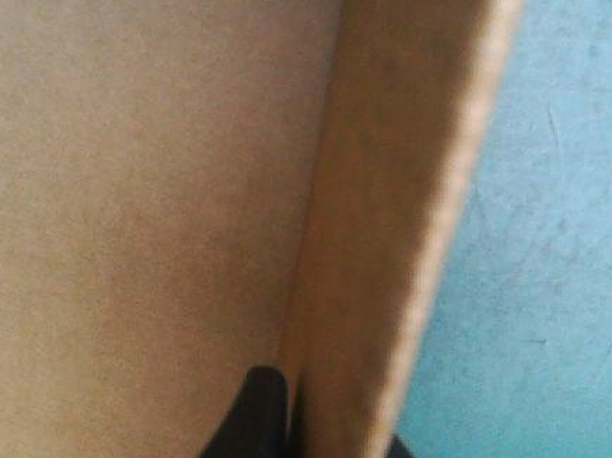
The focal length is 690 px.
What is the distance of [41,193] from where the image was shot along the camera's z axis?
0.21 m

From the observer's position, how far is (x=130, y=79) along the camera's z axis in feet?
0.66

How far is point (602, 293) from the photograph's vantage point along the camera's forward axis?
0.21 meters

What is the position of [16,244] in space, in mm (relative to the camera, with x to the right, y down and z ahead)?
(-88, 5, 208)

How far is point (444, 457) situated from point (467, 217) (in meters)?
0.08

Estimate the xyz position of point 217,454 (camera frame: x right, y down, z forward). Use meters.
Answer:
(-0.011, 0.029, 0.089)

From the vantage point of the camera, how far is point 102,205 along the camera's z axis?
0.21 meters

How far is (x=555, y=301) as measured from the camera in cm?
21.4

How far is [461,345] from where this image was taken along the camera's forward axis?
0.22 meters

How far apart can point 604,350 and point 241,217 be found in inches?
4.65

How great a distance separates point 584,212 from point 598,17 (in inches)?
2.23

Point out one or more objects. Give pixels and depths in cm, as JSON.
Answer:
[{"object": "teal-green cover", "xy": [601, 287], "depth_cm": 21.3}]

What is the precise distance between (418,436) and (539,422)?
3.8 centimetres

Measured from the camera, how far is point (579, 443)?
21.9 centimetres

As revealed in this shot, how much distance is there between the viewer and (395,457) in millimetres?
91
